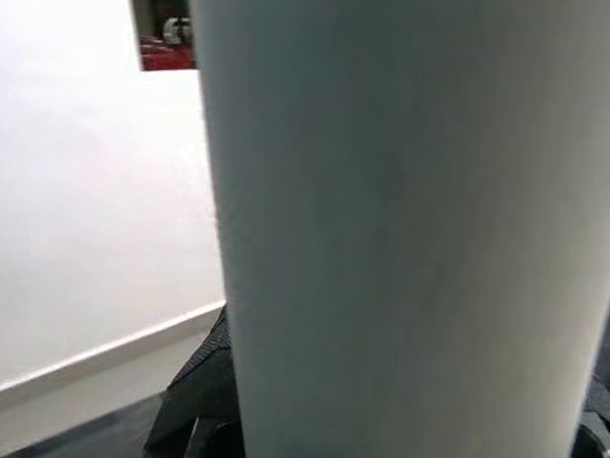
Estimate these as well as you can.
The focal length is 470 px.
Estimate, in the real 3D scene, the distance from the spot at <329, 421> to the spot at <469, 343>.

Roughly 2.0 centimeters.

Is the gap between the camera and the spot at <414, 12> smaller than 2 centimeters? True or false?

False.

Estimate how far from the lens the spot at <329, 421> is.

Roughly 5.7 centimeters.

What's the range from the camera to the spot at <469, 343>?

Roughly 5.2 centimeters.

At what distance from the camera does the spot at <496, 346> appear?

Roughly 5.2 centimeters.

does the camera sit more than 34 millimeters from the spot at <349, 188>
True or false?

True.

